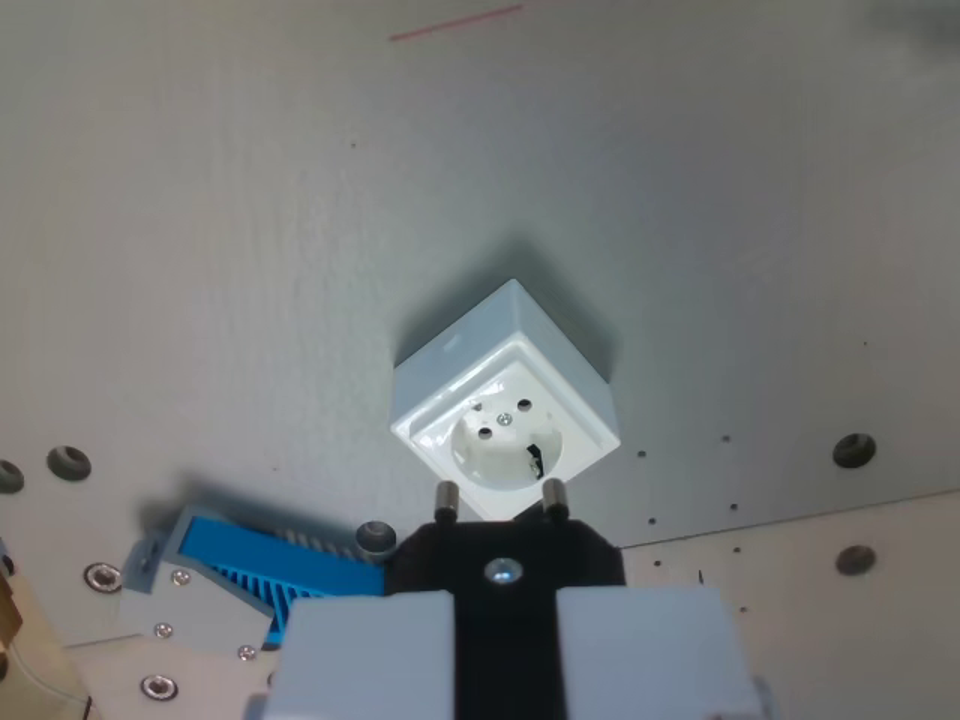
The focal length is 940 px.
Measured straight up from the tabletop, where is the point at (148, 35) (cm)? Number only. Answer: 0.0
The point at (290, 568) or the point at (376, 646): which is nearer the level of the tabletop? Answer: point at (290, 568)
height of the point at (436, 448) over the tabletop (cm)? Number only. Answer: 4.9
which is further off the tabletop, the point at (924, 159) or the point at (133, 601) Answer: point at (133, 601)
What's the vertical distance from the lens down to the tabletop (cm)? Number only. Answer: 31.8
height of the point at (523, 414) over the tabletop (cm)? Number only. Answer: 3.4
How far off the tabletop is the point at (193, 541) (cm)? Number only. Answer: 2.2
